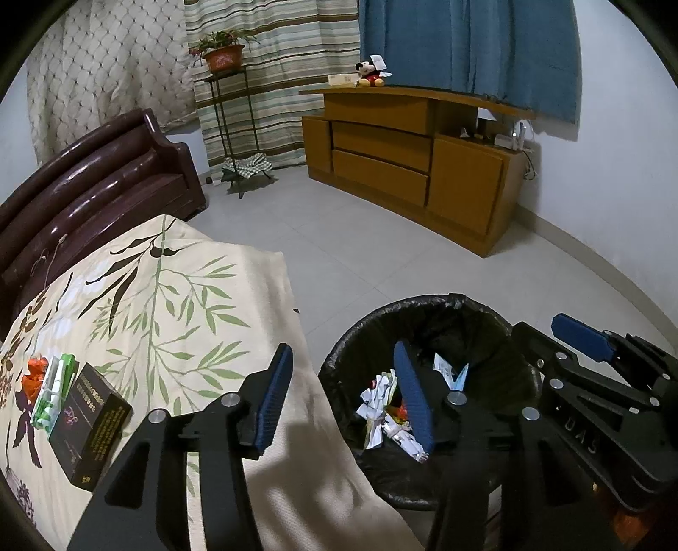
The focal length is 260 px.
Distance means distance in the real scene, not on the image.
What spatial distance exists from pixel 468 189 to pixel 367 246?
0.533 m

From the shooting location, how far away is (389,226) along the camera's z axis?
130.4cm

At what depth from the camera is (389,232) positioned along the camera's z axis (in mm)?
1266

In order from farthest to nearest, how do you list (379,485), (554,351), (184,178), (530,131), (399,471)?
(184,178)
(530,131)
(399,471)
(379,485)
(554,351)

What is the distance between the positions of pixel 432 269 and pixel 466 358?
785 mm

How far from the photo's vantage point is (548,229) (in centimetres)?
114.3

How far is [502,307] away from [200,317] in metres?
1.022

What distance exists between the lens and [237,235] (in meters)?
1.355

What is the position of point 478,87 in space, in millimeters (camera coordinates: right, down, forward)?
(757, -1107, 988)

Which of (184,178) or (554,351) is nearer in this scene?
(554,351)

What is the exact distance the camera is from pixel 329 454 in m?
0.123

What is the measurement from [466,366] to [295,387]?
0.270 m

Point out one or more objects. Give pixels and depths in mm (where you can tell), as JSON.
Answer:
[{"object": "plant stand", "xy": [233, 127], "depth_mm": 1601}, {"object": "green-and-white packet", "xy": [53, 390]}, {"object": "crumpled white wrapper", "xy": [377, 393], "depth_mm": 274}, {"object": "dark box", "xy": [92, 427]}, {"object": "orange wrapper", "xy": [33, 372]}, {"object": "wooden cabinet", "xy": [424, 160], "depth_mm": 1030}]

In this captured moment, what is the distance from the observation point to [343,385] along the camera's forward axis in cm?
27.5

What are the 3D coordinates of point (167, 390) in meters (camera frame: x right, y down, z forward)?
(-0.114, 0.069, 0.131)

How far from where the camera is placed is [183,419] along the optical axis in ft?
0.221

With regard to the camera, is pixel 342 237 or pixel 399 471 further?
pixel 342 237

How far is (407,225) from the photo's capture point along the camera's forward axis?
130.5 cm
